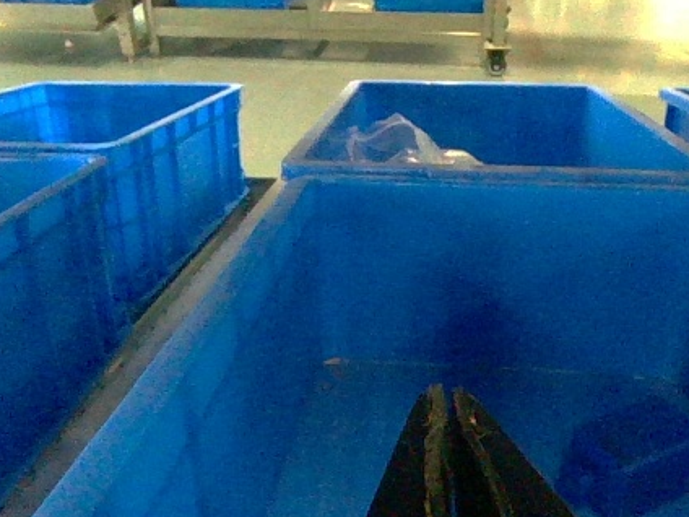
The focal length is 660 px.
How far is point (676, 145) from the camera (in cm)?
58.7
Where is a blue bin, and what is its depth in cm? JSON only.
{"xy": [577, 127], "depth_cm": 90.8}
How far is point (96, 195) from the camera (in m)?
0.526
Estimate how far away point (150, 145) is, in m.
0.654
